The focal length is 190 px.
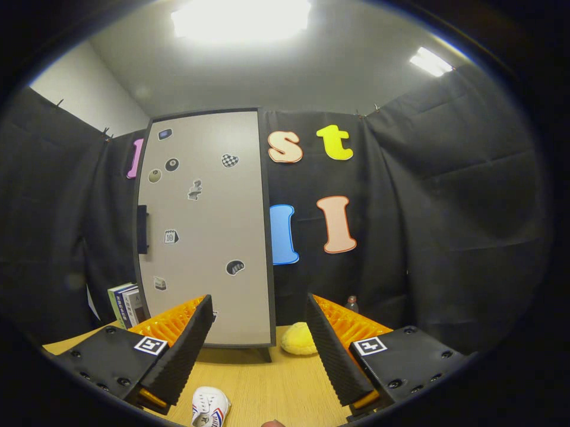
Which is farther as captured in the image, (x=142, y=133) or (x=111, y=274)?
(x=142, y=133)

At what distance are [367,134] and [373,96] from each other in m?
1.636

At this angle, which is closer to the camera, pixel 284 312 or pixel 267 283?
pixel 267 283

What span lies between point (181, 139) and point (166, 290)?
49.9 centimetres

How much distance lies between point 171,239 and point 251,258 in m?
0.215

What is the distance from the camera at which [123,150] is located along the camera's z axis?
917 millimetres

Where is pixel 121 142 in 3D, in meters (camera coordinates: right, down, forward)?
(-1.136, -0.609, 0.925)

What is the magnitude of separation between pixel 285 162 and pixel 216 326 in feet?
2.923

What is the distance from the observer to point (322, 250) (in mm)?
923

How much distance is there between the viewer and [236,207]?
1.550ft

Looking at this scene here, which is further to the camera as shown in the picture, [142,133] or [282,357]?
[142,133]

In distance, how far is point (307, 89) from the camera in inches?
76.89

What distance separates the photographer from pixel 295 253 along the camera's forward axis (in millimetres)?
902

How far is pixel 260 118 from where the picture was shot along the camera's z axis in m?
0.527

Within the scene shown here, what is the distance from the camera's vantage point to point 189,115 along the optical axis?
0.496 meters

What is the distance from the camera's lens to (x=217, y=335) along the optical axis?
40.7 centimetres

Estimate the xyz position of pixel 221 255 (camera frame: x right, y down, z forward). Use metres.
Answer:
(-0.155, 0.117, 0.448)

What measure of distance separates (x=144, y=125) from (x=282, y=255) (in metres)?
2.327

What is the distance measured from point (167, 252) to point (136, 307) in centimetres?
35.1

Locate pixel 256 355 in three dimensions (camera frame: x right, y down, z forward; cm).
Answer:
(-8.1, 55.1, 48.4)

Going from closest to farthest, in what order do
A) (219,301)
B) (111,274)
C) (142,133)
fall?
(219,301) < (111,274) < (142,133)

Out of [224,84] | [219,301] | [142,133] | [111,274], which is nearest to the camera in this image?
[219,301]

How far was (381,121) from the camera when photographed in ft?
3.220
